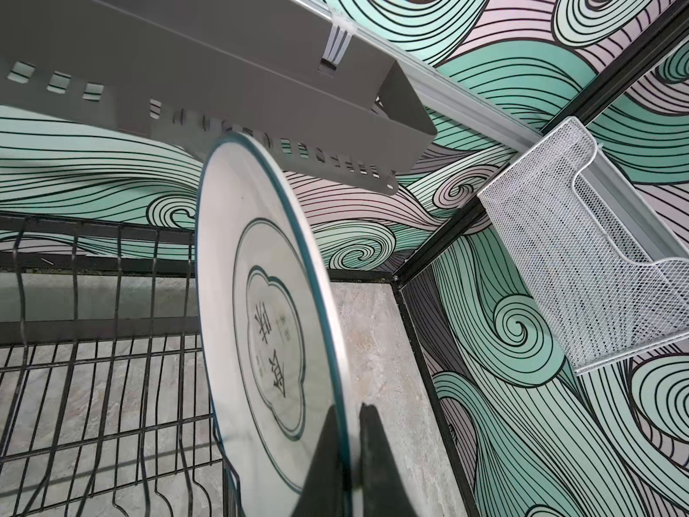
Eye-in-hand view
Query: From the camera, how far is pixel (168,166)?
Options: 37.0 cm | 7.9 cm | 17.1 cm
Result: 37.0 cm
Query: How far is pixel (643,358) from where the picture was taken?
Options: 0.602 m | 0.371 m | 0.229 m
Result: 0.371 m
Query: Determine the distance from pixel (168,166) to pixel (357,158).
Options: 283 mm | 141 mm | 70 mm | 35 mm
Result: 283 mm
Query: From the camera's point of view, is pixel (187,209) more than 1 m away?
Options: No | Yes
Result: No
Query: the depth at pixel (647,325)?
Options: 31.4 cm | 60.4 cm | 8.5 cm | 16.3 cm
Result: 31.4 cm
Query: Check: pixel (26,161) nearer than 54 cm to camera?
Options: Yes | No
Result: Yes
